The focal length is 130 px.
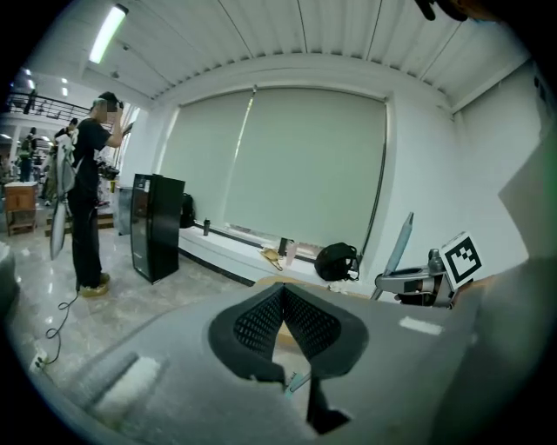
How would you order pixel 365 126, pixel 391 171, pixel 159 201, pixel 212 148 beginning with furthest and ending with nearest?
1. pixel 212 148
2. pixel 365 126
3. pixel 391 171
4. pixel 159 201

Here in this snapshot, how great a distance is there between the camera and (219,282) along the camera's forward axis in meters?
1.35

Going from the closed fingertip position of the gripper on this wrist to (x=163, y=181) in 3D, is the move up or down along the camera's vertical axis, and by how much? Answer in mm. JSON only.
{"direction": "up", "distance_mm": 402}

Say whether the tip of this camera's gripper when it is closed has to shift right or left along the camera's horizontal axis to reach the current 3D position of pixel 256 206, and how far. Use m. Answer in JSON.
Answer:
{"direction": "left", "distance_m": 0.277}

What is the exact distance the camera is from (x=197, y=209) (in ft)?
5.81

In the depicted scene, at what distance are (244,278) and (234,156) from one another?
1.51 metres

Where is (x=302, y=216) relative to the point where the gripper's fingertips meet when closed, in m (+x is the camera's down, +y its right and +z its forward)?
(-0.091, 0.242, 1.298)

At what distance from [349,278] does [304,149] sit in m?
1.47

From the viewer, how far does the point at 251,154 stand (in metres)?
1.48

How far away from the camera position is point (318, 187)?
52.75 inches

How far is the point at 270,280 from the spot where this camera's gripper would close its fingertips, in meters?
0.89

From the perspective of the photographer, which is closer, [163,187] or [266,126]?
[163,187]

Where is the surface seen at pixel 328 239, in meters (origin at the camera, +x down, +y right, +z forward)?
(0.208, 0.534, 1.369)

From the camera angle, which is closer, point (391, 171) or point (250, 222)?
point (391, 171)

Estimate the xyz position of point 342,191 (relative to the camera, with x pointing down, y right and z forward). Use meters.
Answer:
(-0.303, 0.665, 1.292)

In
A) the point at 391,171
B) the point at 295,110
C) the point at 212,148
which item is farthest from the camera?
the point at 212,148

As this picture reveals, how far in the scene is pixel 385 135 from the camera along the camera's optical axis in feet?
3.61

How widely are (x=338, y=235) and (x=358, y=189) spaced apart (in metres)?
0.53

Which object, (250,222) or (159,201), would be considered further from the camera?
(250,222)

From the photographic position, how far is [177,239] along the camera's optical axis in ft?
4.16

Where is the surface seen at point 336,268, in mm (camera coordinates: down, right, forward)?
(449, 524, 1113)

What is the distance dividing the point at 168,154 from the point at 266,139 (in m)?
1.99

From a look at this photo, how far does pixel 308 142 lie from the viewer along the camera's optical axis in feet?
4.31

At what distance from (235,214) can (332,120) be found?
161.4 centimetres

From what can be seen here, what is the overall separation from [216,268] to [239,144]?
63.25 inches

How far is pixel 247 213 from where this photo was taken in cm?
155.3

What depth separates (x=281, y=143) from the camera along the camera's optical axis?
138.2cm
